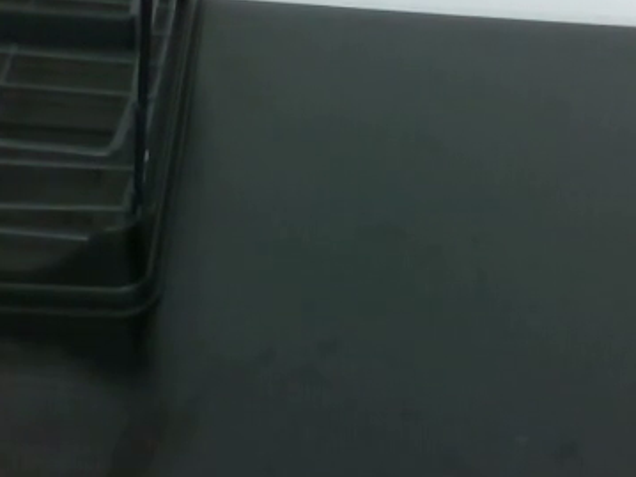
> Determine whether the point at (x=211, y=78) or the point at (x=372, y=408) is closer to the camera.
point at (x=372, y=408)
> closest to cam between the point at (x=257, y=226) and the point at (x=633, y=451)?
point at (x=633, y=451)
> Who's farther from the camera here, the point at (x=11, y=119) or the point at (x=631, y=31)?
point at (x=631, y=31)
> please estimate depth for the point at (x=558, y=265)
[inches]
19.4
